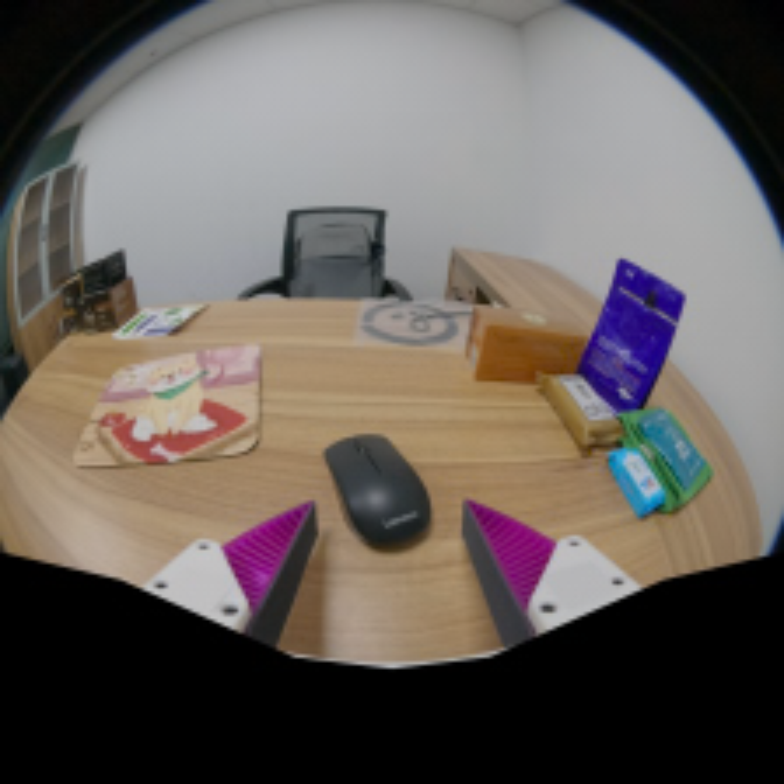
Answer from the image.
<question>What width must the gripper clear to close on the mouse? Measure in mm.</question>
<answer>52</answer>
